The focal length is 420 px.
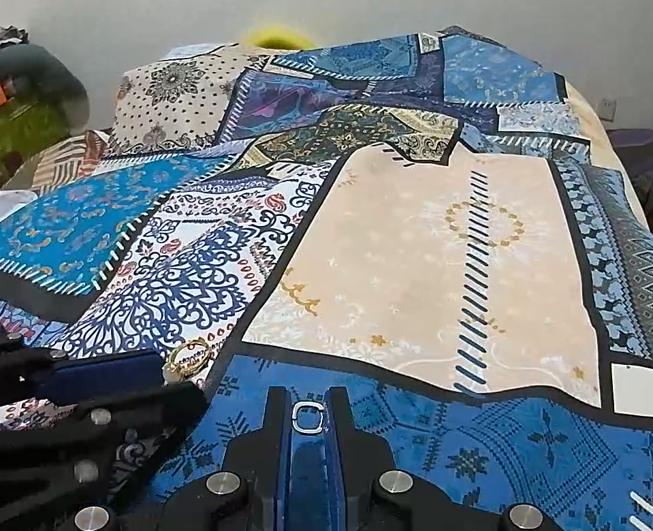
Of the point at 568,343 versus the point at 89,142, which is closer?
the point at 568,343

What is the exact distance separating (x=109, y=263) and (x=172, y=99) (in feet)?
1.331

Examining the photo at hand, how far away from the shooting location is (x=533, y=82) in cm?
57.3

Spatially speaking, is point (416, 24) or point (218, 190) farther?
point (416, 24)

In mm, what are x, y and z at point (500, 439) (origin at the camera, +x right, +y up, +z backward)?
(61, -58, -127)

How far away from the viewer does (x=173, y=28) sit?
51.92 inches

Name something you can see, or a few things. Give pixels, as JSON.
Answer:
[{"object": "small silver ring", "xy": [308, 414]}]

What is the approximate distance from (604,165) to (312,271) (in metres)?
0.439

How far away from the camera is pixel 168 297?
0.678 feet

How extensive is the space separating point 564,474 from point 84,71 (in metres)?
1.932

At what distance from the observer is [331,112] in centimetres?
48.5

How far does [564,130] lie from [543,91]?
0.433 feet

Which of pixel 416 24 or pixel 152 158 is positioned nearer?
pixel 152 158

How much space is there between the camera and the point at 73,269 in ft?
1.027

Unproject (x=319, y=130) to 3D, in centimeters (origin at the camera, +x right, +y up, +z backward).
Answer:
(-0.6, 15.3, -46.1)

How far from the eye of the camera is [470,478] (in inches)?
4.49

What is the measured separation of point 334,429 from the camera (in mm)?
98

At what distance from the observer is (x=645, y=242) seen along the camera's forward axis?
229 millimetres
